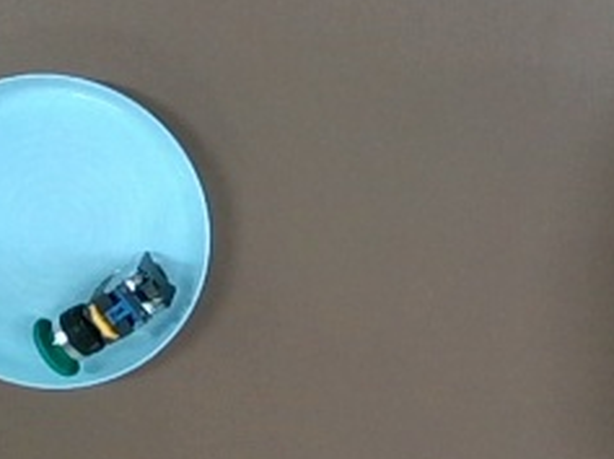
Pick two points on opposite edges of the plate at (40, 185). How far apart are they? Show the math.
Physical size ≈ 18.1 cm
Edges: (49, 76), (49, 387)
Size in the image = 387 − 76 = 311 px
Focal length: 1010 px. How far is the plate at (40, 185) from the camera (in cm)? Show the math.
Distance = focal length × physical size / size in the image = 1010 × 18.1 / 311 = 58.8 cm
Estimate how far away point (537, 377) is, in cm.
60.2
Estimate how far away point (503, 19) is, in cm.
57.1
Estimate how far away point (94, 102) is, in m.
0.576
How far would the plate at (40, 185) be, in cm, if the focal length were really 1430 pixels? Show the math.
Distance = focal length × physical size / size in the image = 1430 × 18.1 / 311 = 83.2 cm
